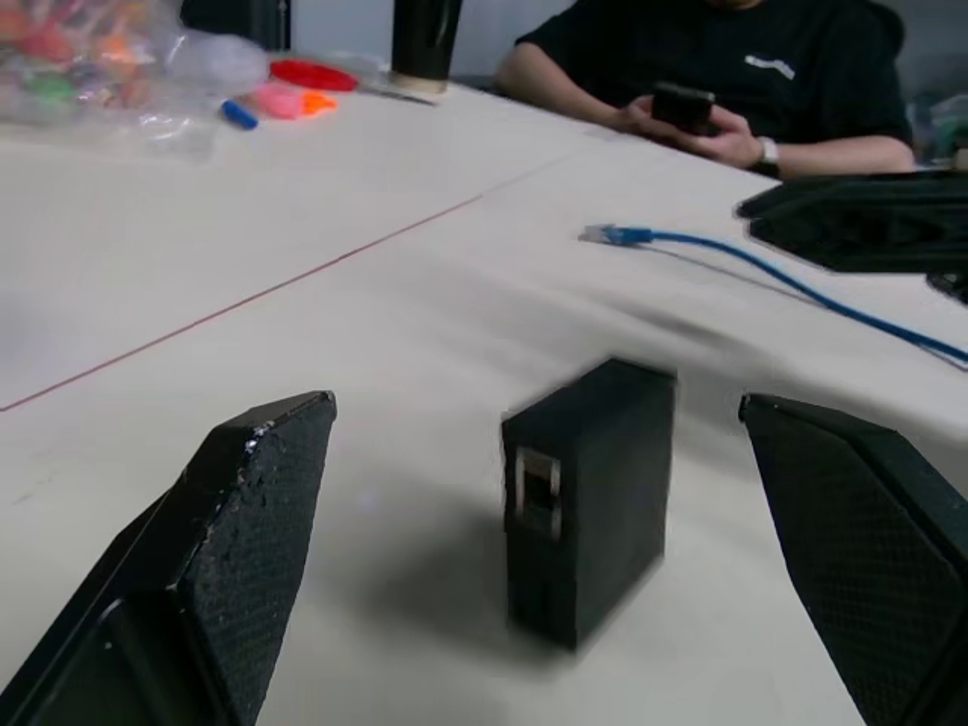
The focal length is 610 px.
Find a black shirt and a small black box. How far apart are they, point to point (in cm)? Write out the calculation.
Black shirt: at (711, 74), depth ≈ 90.1 cm
Small black box: at (592, 515), depth ≈ 12.4 cm
Gap in the image plane ≈ 56.6 cm
Depth gap = 90.1 − 12.4 = 77.7 cm
Total distance = √(gap in the image plane² + depth gap²) = √(56.6² + 77.7²) = 96.1 cm
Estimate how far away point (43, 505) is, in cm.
14.0
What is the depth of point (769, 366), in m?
0.26
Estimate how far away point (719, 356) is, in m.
0.26
